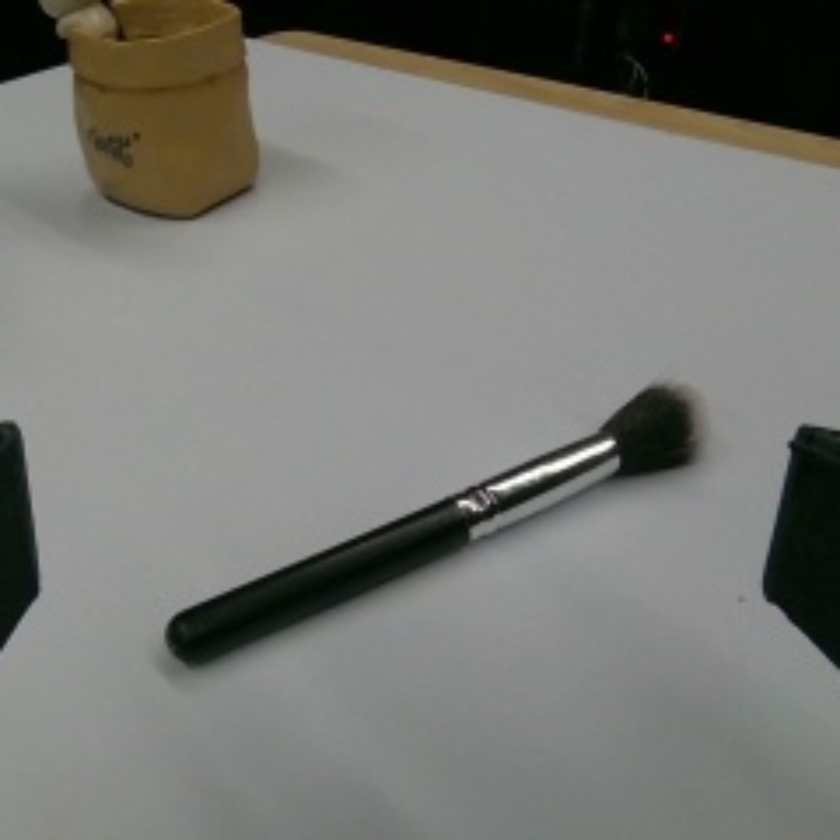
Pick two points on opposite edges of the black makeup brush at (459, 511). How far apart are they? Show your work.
Actual size ≈ 14.0 cm
Endpoints: (166, 633), (693, 415)
Size in pixels = √((693 - 166)² + (633 - 415)²) = 570 px
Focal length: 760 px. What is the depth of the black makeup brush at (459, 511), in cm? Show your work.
Distance from the camera = focal length · actual size / size in pixels = 760 · 14.0 / 570 = 18.7 cm
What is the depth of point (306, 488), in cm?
21.0
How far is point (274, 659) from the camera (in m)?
0.17
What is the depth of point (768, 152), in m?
0.40
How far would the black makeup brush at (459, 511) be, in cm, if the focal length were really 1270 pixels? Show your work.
Distance from the camera = focal length · actual size / size in pixels = 1270 · 14.0 / 570 = 31.2 cm
